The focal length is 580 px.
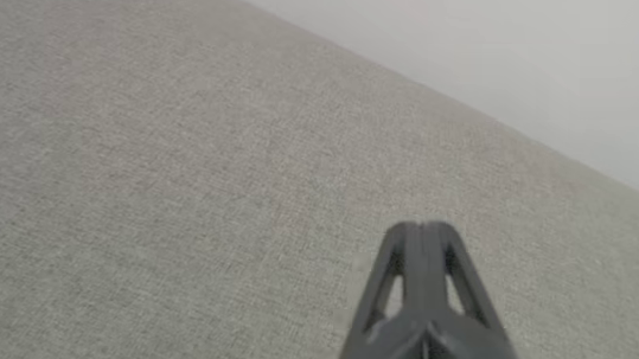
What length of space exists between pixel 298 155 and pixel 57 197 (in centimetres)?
11.5

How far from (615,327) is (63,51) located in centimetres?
33.1

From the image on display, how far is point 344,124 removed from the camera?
36.0cm

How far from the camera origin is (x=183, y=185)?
0.914ft

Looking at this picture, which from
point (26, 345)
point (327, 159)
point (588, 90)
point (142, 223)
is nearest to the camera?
point (26, 345)

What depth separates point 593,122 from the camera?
24.02 inches

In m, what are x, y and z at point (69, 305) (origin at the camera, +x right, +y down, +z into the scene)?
(-0.084, 0.043, 0.220)

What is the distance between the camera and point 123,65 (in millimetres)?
345

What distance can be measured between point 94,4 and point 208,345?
0.882 ft

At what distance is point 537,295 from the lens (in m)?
0.288

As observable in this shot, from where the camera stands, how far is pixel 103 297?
225 millimetres

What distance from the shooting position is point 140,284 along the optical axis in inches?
9.17

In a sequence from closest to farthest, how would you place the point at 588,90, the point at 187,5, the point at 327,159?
the point at 327,159, the point at 187,5, the point at 588,90

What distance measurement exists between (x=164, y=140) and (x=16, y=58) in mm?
93

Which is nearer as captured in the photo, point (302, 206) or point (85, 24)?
point (302, 206)

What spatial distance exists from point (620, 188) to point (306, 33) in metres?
0.287

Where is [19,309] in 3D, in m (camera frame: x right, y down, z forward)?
(-0.097, 0.042, 0.214)

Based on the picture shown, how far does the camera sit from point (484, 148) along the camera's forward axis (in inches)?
15.79

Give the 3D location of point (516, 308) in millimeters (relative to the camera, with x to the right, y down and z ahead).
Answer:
(95, 63, 275)

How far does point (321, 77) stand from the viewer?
40.7 cm

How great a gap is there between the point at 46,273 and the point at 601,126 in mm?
566

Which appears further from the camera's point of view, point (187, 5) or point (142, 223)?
point (187, 5)
